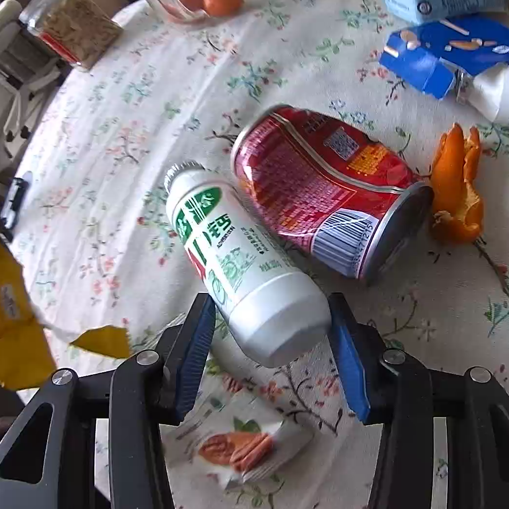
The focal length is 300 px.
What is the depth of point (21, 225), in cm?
26.0
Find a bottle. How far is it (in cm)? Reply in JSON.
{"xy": [275, 313], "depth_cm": 9.3}
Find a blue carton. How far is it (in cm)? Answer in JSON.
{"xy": [429, 56], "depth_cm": 12.9}
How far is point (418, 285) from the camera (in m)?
0.13
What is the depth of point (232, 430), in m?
0.12
